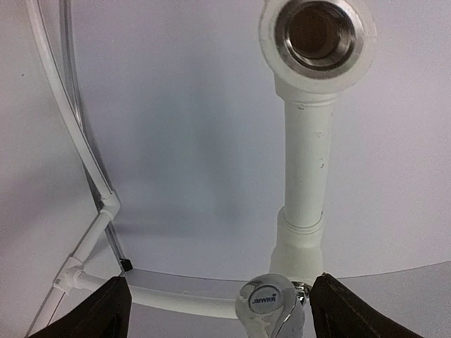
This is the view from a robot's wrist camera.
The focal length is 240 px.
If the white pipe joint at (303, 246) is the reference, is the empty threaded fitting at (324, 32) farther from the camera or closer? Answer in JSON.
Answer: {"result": "closer"}
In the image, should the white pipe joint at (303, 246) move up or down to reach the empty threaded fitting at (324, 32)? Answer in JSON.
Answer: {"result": "up"}
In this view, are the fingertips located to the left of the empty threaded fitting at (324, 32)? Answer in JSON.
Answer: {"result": true}
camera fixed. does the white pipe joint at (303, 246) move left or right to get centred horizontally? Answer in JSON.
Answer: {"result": "left"}
